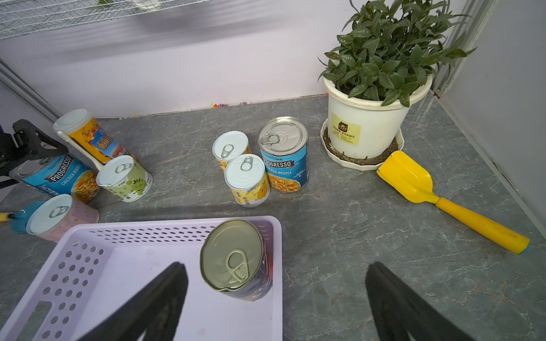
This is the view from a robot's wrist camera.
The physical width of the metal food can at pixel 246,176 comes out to 0.07 m.
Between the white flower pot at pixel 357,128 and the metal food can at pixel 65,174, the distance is 0.56 m.
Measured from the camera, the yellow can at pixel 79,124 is 0.37 m away.
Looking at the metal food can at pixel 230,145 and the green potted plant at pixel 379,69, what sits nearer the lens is the green potted plant.
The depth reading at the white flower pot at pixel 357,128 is 0.33 m.
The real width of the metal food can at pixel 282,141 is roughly 0.07 m.
